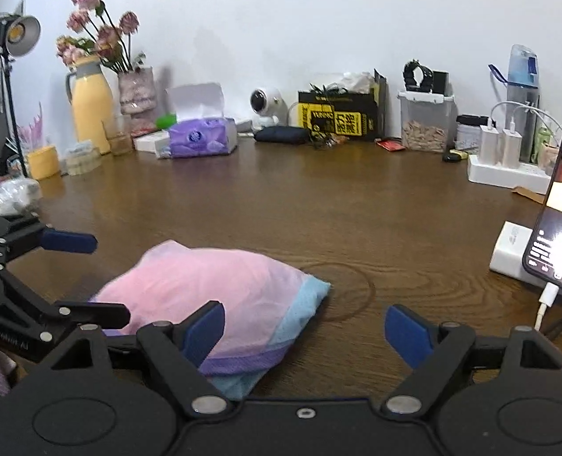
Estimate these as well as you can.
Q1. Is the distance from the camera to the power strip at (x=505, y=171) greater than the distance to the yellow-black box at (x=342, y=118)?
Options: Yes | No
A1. No

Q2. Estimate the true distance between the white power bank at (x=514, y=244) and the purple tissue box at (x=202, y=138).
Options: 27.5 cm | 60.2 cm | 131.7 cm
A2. 60.2 cm

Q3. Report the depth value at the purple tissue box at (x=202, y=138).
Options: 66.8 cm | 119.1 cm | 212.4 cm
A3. 66.8 cm

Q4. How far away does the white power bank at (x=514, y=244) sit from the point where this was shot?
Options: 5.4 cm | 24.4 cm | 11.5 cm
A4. 24.4 cm

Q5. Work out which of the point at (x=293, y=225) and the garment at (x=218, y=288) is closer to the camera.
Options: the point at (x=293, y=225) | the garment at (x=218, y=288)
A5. the garment at (x=218, y=288)

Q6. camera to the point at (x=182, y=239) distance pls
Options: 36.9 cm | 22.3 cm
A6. 36.9 cm

